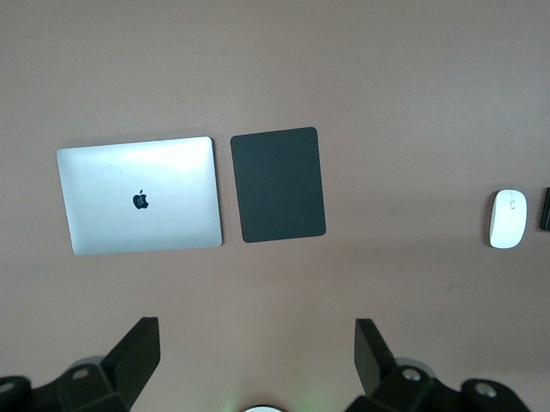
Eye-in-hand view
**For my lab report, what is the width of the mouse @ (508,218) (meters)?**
0.063 meters, roughly.

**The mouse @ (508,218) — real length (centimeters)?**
11.3 centimeters, roughly.

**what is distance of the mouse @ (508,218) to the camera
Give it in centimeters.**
Depth: 61.5 centimeters.

